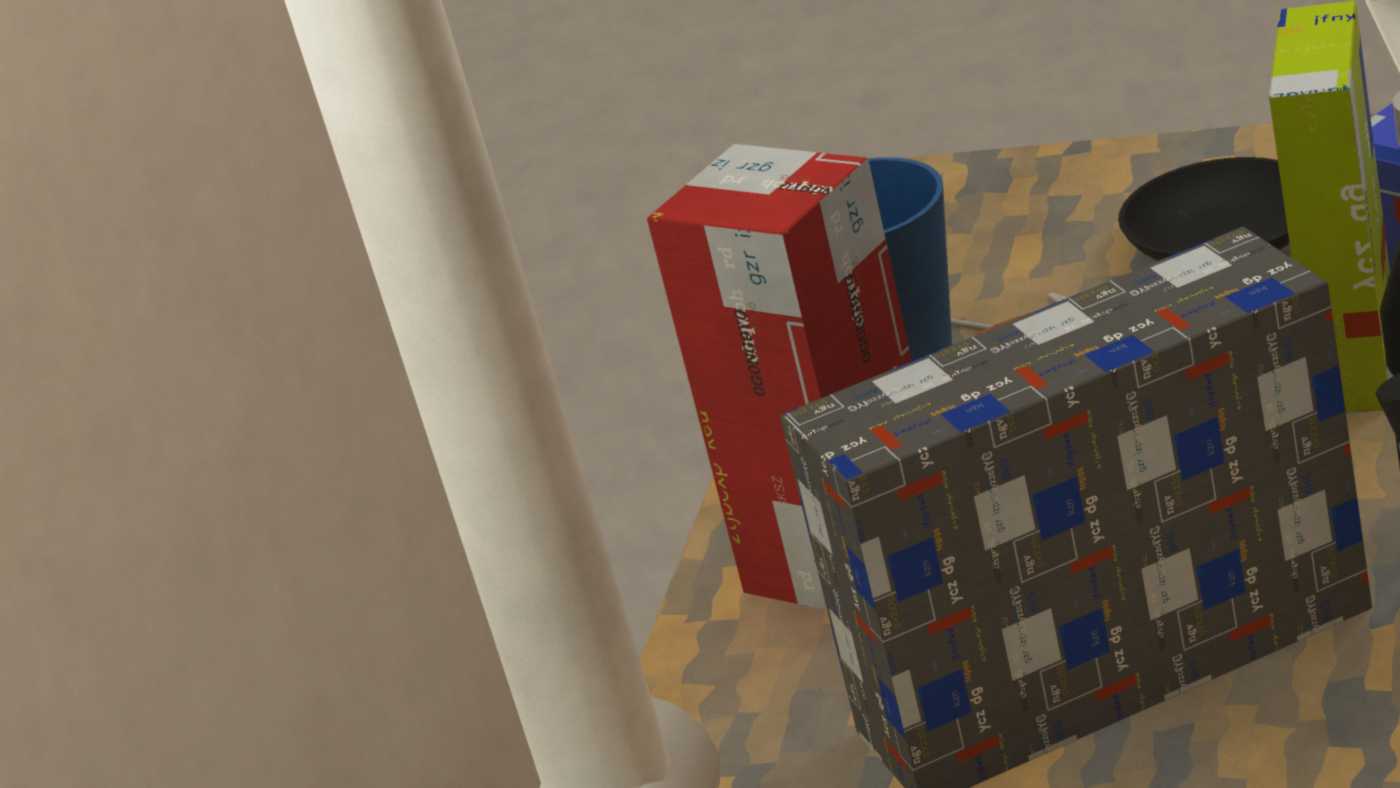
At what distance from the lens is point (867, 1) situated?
4191 mm

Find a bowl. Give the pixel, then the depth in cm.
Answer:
[1206, 206], 163.2 cm

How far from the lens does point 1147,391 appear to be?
1215 mm

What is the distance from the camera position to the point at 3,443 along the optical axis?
1.41 metres

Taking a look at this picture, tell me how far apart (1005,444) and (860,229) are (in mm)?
167

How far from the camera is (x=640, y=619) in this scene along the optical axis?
301.0 centimetres

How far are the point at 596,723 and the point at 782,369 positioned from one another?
0.33m

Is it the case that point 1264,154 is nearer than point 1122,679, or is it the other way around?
point 1122,679

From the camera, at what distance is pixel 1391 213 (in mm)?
1515

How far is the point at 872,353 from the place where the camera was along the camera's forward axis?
1.35 metres

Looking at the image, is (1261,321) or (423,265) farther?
(1261,321)

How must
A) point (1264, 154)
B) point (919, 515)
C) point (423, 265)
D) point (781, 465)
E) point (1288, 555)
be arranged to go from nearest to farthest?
point (423, 265) → point (919, 515) → point (1288, 555) → point (781, 465) → point (1264, 154)

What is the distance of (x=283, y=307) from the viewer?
1705 mm

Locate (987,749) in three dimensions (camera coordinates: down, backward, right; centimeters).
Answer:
(14.5, -125.7, 11.7)

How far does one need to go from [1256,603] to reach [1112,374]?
0.14 meters

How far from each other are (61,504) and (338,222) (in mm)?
369

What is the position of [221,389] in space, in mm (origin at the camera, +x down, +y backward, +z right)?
(-2, -1626, -253)

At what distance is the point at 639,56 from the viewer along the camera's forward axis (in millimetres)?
4201
